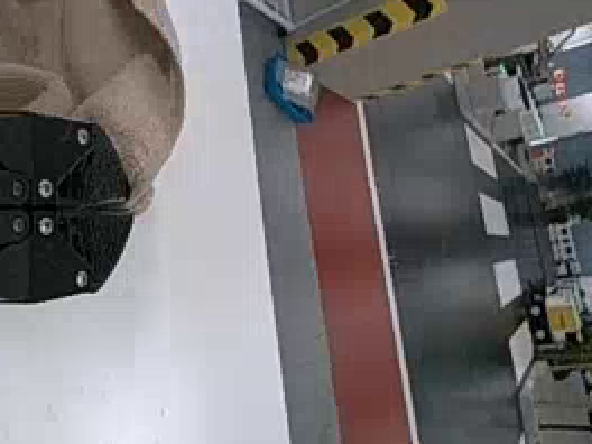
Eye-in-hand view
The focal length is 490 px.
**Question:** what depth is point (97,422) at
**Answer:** 33.9 centimeters

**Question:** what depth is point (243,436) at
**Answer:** 45.6 centimeters

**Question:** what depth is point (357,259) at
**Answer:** 271.3 centimeters

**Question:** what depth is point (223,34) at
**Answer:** 54.8 centimeters

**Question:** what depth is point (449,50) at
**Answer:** 247.4 centimeters

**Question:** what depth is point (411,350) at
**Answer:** 315.4 centimeters

